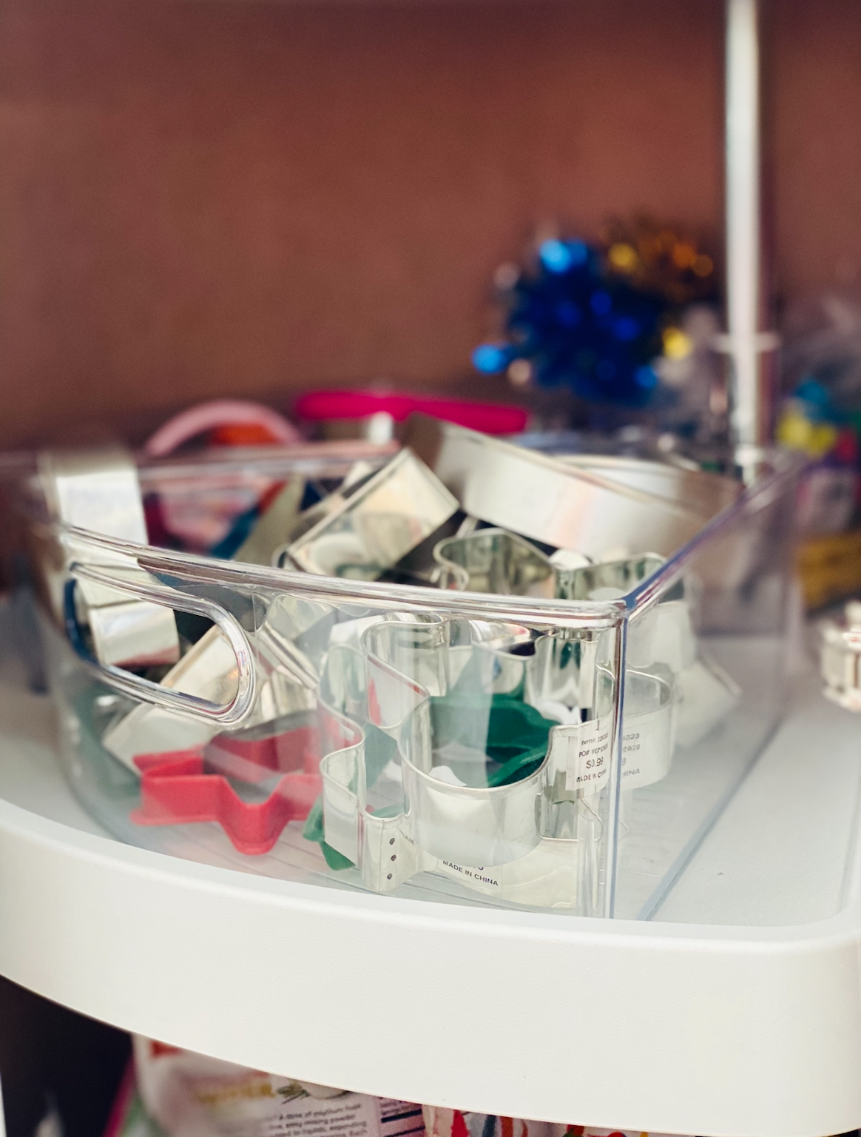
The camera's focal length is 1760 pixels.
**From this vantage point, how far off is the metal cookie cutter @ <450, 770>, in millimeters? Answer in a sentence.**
The z-distance from the camera to the metal cookie cutter @ <450, 770> is 517 mm.

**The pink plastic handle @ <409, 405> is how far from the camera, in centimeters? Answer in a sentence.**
Looking through the camera, the pink plastic handle @ <409, 405> is about 79.6 cm away.

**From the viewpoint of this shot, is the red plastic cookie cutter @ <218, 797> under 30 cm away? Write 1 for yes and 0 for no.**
0

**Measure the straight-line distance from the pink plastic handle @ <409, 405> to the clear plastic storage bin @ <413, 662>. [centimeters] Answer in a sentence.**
The straight-line distance between the pink plastic handle @ <409, 405> and the clear plastic storage bin @ <413, 662> is 29.8 cm.

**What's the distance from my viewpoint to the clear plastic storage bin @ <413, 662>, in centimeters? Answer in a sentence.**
Seen from the camera, the clear plastic storage bin @ <413, 662> lies at a depth of 51.5 cm.

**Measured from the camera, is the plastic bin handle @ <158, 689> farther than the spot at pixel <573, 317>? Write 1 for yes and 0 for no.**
0

